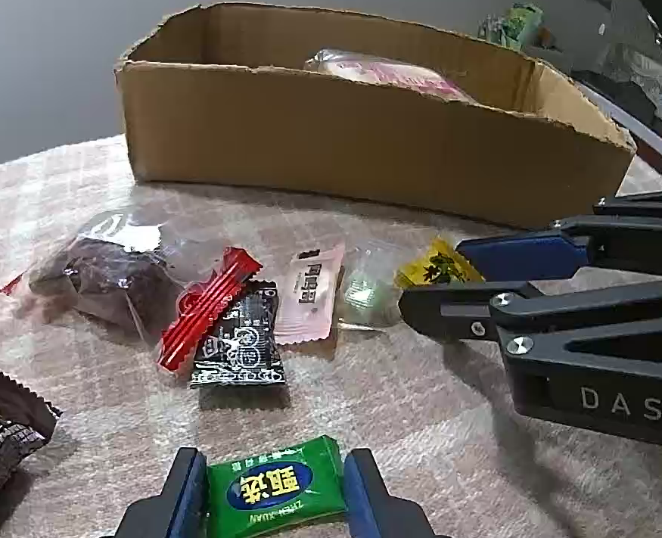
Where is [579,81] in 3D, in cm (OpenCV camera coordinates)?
(55.4, -43.2, 87.3)

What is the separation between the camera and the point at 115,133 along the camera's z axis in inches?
24.86

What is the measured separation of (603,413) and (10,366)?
0.570 feet

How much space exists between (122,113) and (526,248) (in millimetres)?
181

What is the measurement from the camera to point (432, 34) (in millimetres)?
314

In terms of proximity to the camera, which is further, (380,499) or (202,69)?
(202,69)

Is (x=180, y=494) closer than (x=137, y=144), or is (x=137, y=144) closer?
(x=180, y=494)

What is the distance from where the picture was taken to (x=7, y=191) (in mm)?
205

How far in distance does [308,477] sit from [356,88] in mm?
146

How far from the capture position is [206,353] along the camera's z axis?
0.138m

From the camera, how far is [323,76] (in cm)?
17.7

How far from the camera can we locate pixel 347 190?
219mm

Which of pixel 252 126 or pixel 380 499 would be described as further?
pixel 252 126

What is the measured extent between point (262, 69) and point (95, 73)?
1.726 feet

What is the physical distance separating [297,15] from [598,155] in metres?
0.226

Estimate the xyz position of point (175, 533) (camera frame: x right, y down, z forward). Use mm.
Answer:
(-29, 50, 76)

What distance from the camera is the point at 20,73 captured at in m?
0.500

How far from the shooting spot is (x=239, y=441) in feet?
0.409

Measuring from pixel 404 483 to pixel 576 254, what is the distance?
0.101 metres

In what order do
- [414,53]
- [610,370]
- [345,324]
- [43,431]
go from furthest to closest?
1. [414,53]
2. [345,324]
3. [43,431]
4. [610,370]

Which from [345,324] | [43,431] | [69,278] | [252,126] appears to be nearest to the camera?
[43,431]

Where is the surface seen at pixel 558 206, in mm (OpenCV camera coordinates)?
(116, -35, 217)

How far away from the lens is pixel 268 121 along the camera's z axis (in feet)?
0.634
